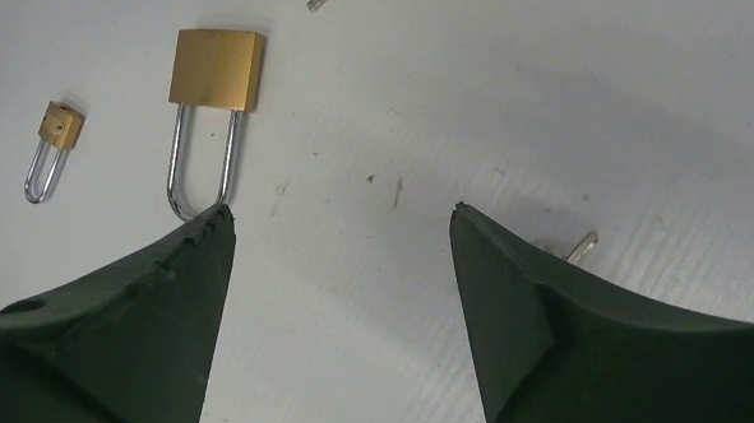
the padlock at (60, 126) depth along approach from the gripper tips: 14.9 cm
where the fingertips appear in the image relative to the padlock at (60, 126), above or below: below
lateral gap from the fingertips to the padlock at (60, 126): 19.6 cm to the left
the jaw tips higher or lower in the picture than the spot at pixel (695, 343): higher
